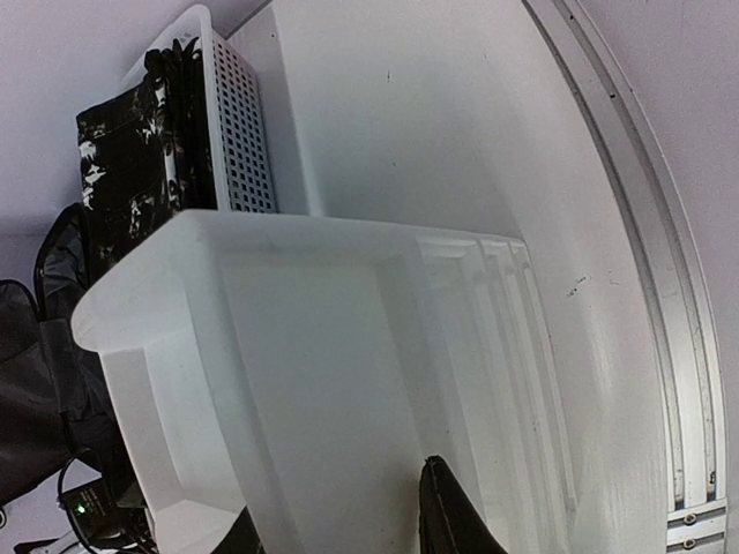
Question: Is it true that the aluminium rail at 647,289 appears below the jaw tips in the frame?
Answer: No

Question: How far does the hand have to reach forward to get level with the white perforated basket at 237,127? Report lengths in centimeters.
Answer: 30.9

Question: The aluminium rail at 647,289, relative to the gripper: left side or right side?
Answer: right

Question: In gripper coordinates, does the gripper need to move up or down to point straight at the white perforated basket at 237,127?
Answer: up

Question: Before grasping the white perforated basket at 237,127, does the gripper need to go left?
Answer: Yes

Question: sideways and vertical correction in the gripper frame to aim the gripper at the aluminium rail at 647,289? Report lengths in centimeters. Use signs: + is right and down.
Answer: [20.5, 2.2]

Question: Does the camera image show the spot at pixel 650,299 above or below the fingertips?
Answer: Above

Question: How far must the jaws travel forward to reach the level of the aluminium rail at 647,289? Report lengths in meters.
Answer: 0.141

